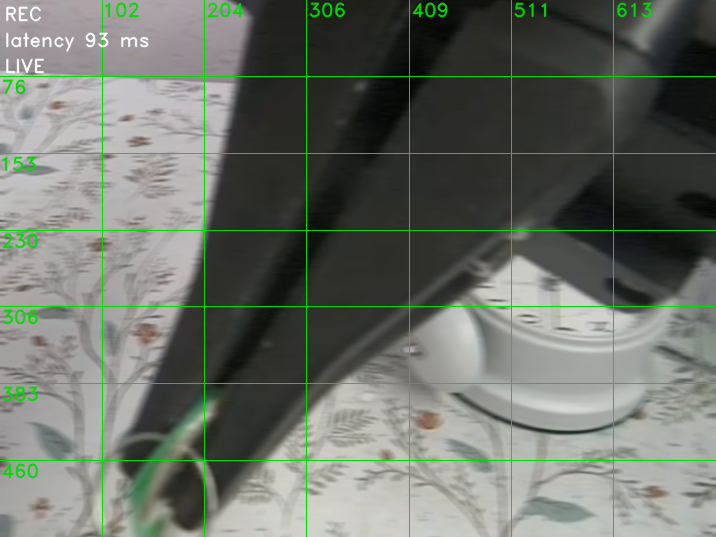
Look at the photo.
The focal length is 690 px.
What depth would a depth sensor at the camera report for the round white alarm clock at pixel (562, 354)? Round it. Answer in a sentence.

Seen from the camera, the round white alarm clock at pixel (562, 354) lies at a depth of 38cm.

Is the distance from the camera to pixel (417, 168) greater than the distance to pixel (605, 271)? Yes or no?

no

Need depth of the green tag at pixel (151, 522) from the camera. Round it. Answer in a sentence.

In this image, the depth of the green tag at pixel (151, 522) is roughly 10cm.

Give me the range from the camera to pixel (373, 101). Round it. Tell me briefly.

In camera coordinates, pixel (373, 101) has a depth of 10cm.

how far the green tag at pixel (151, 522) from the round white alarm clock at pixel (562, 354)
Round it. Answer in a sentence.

The distance from the green tag at pixel (151, 522) to the round white alarm clock at pixel (562, 354) is 30cm.

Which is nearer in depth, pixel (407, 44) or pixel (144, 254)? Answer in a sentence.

Pixel (407, 44) and pixel (144, 254) differ in depth, and the closer of them is pixel (407, 44).

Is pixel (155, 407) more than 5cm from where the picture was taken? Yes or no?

yes

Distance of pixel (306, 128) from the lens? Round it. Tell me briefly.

Pixel (306, 128) has a depth from the camera of 10cm.

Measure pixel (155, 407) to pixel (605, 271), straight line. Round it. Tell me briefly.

The distance of pixel (155, 407) from pixel (605, 271) is about 8cm.

